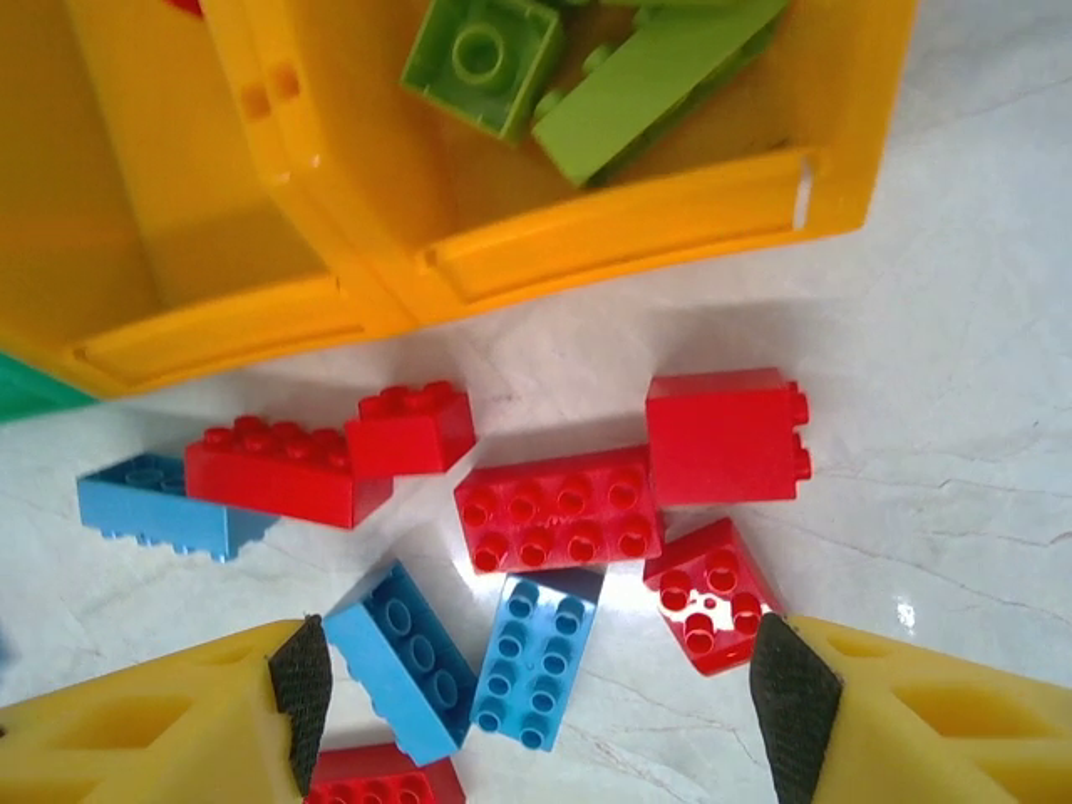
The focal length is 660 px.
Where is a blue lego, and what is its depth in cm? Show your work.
Position in the image: (545, 615)
Opposite edges: (492, 641), (579, 665)
Span in the image = sqrt((579 - 492)^2 + (665 - 641)^2) = 90 px
Physical span: about 3.0 cm
Distance from the camera = focal length * physical span / span in the image = 660 * 3.0 / 90 = 22.0 cm
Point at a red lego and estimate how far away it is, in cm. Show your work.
Position in the image: (255, 464)
Opposite edges: (186, 449), (390, 489)
Span in the image = sqrt((390 - 186)^2 + (489 - 449)^2) = 208 px
Physical span: about 7.0 cm
Distance from the camera = focal length * physical span / span in the image = 660 * 7.0 / 208 = 22.2 cm
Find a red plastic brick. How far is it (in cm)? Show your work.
Position in the image: (724, 436)
Opposite edges: (650, 442), (795, 432)
Span in the image = sqrt((795 - 650)^2 + (442 - 432)^2) = 145 px
Physical span: about 3.8 cm
Distance from the camera = focal length * physical span / span in the image = 660 * 3.8 / 145 = 17.3 cm
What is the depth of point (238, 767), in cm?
6.6
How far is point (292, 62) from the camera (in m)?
0.13
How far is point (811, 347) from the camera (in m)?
0.20
